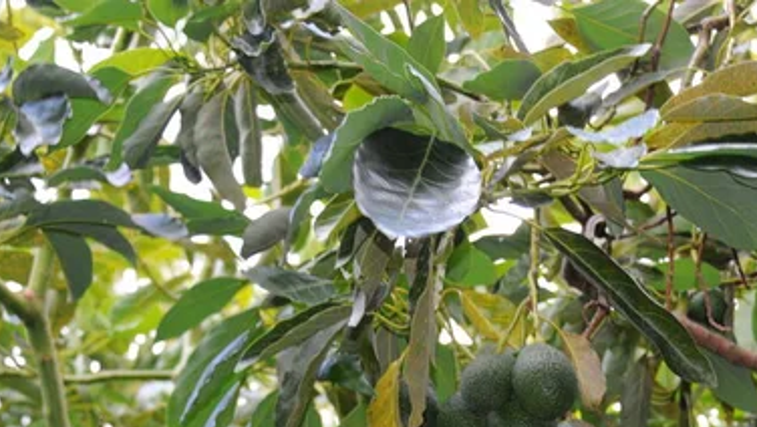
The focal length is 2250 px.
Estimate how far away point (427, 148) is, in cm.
198.9
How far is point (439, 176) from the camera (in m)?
1.97
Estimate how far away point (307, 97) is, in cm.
255.9
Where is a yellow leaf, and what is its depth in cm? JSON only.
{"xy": [755, 79], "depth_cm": 211.1}
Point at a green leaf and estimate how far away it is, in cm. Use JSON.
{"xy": [635, 305], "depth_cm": 215.5}
